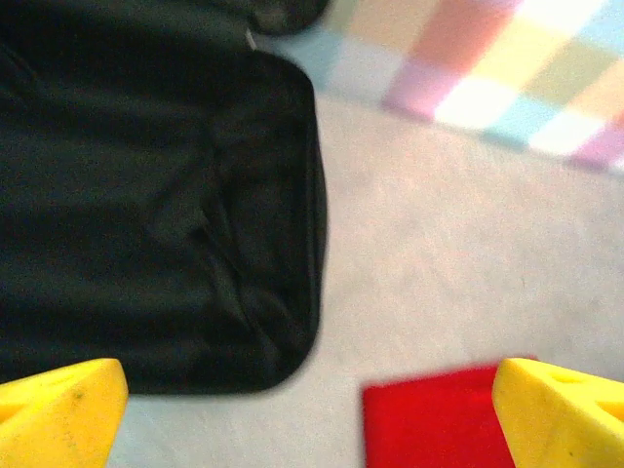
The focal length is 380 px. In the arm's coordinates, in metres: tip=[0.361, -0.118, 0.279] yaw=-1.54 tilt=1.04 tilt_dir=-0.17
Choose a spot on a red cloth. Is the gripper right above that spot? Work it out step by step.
Red cloth: at (436, 421)
Where the gripper would land: (202, 443)
Error right in the image: about 0.204 m
Error up in the image: about 0.019 m
Image right, in the arm's axes = (cos(yaw), sin(yaw)) = (cos(-1.54), sin(-1.54)) = (0.031, -1.000)
Image up, in the arm's axes = (-sin(yaw), cos(yaw)) = (1.000, 0.031)
Move = error right * image right + error up * image up = 0.204 * (0.031, -1.000) + 0.019 * (1.000, 0.031) = (0.025, -0.203) m
Target = tip + move = (0.361, -0.118) + (0.025, -0.203) = (0.386, -0.321) m
Distance to move = sqrt(0.025^2 + (-0.203)^2) = 0.205 m
Lined up (within 0.02 m)? 0.205 >= 0.02, so no
